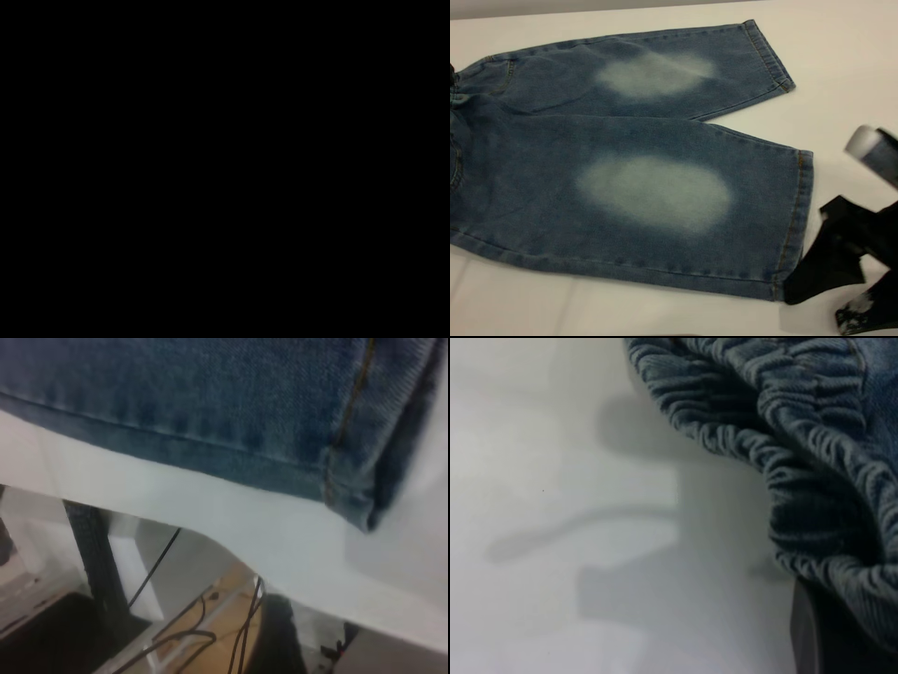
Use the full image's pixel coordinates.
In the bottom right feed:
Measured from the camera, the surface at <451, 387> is 26.2 cm away.
